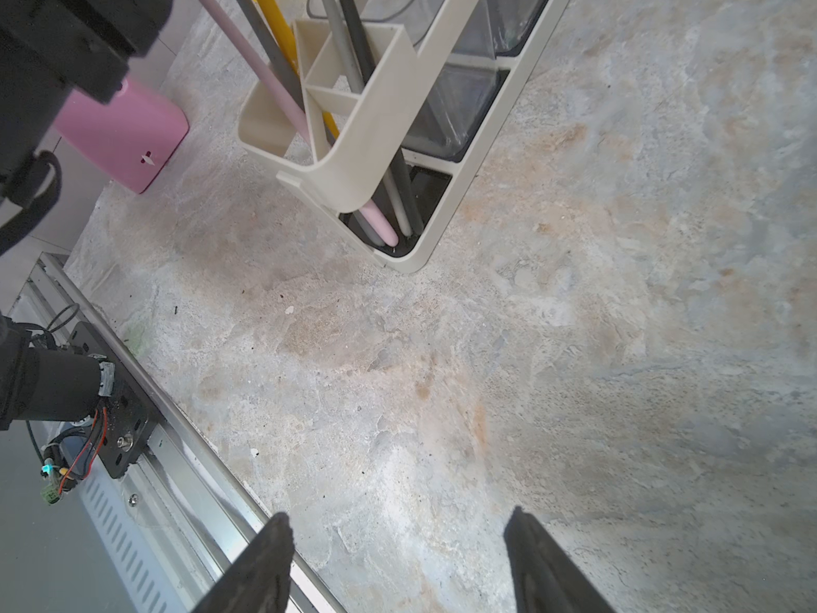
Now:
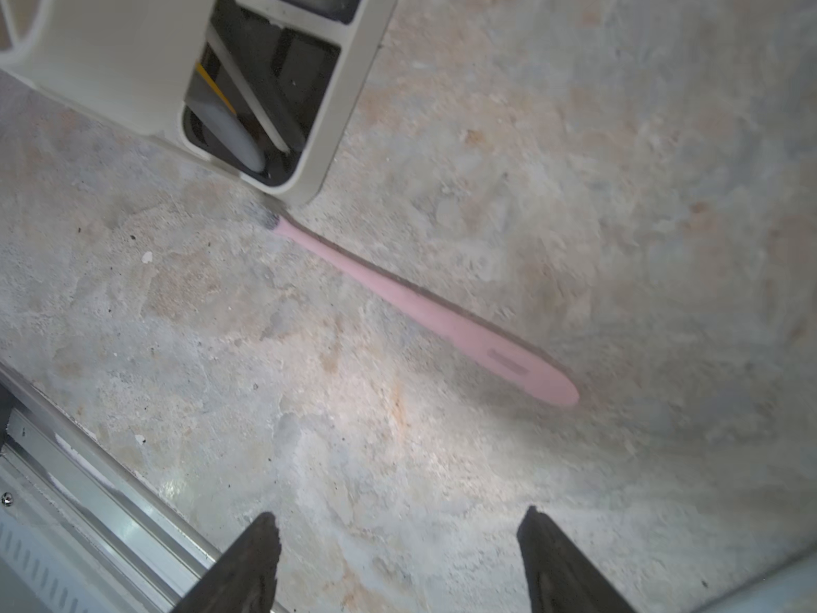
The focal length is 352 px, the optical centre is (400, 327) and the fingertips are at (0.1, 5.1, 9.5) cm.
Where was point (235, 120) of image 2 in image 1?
[381, 215]
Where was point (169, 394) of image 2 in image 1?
[286, 414]
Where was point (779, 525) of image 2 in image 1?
out of view
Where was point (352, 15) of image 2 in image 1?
[461, 158]
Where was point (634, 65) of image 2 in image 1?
[660, 182]
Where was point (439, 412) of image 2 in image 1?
[516, 432]
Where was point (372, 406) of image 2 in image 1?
[457, 426]
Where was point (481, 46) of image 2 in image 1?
[547, 174]
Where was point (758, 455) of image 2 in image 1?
out of view
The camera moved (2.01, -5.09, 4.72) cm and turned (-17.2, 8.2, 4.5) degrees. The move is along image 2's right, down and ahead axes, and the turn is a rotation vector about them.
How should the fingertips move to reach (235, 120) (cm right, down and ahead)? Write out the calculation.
Same point in image 1: (381, 215)
Lens distortion: small
With the camera's turn undone = (381, 215) rotated by (17.2, -8.2, -4.5) degrees = (307, 82)
Disparity in x = 307 − 235 = 72 px
Pixels from centre = 307 − 400 = -93 px
Depth = (focal length × move right − pixels from centre × move ahead) ÷ disparity = (352 × 2.01 − (-93) × 4.72) ÷ 72 = (707.52 − (-438.96)) ÷ 72 = 1146.48 ÷ 72 = 15.9 cm
Right of the camera ≈ -7.5 cm
Down from the camera ≈ -8.7 cm
Offset = (right, down, depth) − fingertips = (-7.5, -8.7, 15.9) − (0.1, 5.1, 9.5) = (-7.6, -13.8, 6.4) cm
Between the fingers? no
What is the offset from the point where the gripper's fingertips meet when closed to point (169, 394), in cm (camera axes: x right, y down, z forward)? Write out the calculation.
Same point in image 1: (286, 414)
Lens distortion: small
With the camera's turn undone = (286, 414) rotated by (17.2, -8.2, -4.5) degrees = (235, 319)
Disparity in y = 319 − 394 = -75 px
Pixels from centre = 319 − 327 = -8 px
Depth = (focal length × move down − pixels from centre × move ahead) ÷ disparity = (352 × (-5.09) − (-8) × 4.72) ÷ (-75) = (-1791.68 − (-37.76)) ÷ (-75) = -1753.92 ÷ (-75) = 23.4 cm
Right of the camera ≈ -15.4 cm
Down from the camera ≈ 4.1 cm
Offset = (right, down, depth) − fingertips = (-15.4, 4.1, 23.4) − (0.1, 5.1, 9.5) = (-15.5, -1.0, 13.9) cm
Between the fingers? no
